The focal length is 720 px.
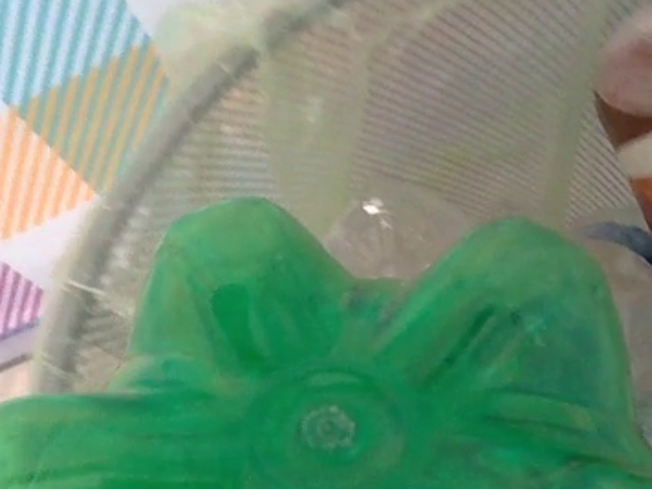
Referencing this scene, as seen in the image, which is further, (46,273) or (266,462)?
(46,273)

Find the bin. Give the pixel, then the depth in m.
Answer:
(312,85), 0.217 m

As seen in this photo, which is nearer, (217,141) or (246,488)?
(246,488)

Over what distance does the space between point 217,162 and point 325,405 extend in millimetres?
143

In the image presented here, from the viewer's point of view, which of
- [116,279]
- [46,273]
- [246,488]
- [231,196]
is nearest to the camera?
[246,488]

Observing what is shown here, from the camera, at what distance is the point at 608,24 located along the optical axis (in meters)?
0.222

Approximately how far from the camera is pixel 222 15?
1.312ft

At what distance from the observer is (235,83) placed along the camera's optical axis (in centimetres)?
20.3

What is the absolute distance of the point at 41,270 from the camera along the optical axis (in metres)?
0.519

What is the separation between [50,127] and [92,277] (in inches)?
10.63

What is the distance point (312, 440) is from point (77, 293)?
12.7 centimetres

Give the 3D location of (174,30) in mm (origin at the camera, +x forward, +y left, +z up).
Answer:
(398, 80, 113)

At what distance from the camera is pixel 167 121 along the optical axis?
0.197 meters

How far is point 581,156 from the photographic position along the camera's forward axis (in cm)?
27.2

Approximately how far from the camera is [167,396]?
0.075m

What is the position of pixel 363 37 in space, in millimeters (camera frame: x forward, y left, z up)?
(219, -11, 60)

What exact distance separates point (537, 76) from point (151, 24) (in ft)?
0.744

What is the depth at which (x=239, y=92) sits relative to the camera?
20.4 cm
